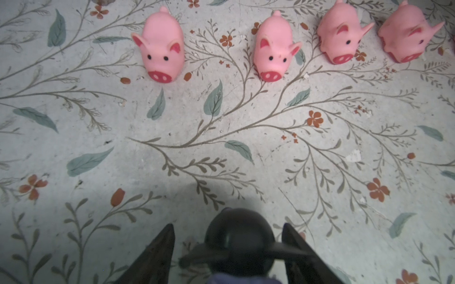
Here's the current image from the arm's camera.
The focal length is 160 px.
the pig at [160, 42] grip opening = 0.033 metres
